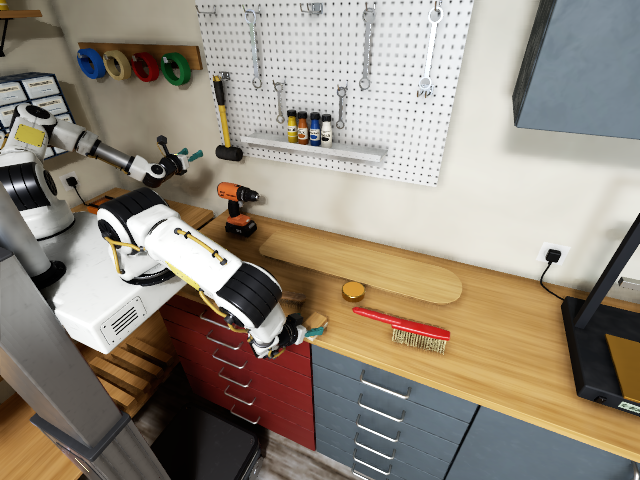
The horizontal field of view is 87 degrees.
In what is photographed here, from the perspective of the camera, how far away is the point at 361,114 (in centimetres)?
112.6

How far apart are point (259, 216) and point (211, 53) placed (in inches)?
27.06

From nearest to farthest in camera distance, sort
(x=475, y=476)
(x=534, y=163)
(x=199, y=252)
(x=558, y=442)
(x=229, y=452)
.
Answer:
1. (x=199, y=252)
2. (x=558, y=442)
3. (x=534, y=163)
4. (x=475, y=476)
5. (x=229, y=452)

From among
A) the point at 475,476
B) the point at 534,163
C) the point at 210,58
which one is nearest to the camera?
the point at 534,163

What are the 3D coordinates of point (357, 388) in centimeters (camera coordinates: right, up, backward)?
(12.2, -48.2, -109.2)

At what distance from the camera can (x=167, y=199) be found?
1833 millimetres

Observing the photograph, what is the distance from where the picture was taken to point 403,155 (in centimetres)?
114.2

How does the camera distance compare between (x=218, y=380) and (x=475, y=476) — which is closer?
(x=475, y=476)

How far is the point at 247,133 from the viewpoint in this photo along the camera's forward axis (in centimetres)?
135.7

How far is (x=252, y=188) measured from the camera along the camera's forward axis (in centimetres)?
153.5

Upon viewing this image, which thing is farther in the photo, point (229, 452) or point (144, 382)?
point (144, 382)

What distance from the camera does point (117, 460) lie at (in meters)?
0.820

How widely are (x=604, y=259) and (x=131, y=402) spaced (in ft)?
6.377

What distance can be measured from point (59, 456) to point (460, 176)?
1908mm

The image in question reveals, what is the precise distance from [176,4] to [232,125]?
0.444 m

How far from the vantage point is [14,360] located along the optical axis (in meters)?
0.573

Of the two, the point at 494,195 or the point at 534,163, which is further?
the point at 494,195

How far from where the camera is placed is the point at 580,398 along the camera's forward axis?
0.845 meters

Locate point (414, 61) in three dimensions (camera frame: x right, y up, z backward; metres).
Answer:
(0.276, 0.521, -0.980)

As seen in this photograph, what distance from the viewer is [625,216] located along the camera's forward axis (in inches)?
38.94

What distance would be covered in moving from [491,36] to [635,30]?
1.282 ft

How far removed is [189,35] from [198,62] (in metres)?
0.094

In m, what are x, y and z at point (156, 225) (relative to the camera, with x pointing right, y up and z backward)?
(-0.276, 0.025, -0.568)
